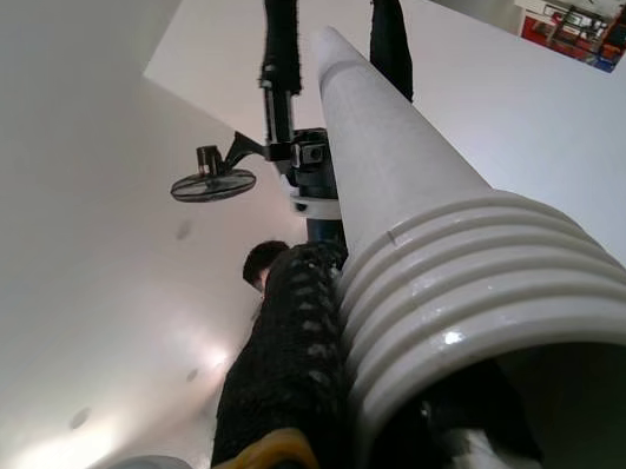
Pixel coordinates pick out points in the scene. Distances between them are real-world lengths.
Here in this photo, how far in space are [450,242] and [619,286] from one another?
2.5cm

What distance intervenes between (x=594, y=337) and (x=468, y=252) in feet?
0.064

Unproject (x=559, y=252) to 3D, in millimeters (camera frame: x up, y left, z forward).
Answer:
(-2, -33, 66)

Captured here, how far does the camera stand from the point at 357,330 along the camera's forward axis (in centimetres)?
6.6

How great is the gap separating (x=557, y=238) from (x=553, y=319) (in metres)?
0.012

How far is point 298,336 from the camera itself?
0.063 metres

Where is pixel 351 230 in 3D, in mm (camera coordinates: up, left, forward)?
(1, -7, 94)

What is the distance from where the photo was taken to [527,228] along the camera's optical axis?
6.7cm

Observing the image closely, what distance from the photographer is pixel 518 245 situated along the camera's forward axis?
6.6 centimetres

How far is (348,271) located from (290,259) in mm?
12

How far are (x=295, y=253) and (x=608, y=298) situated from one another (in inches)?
1.83

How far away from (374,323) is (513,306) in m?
0.017

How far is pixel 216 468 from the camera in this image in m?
0.061

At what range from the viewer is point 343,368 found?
63 mm

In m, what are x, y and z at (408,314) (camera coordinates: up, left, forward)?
(-0.010, -0.012, 0.062)

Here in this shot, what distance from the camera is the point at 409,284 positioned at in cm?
6.4

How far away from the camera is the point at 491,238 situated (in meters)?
0.065

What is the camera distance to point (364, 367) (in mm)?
62
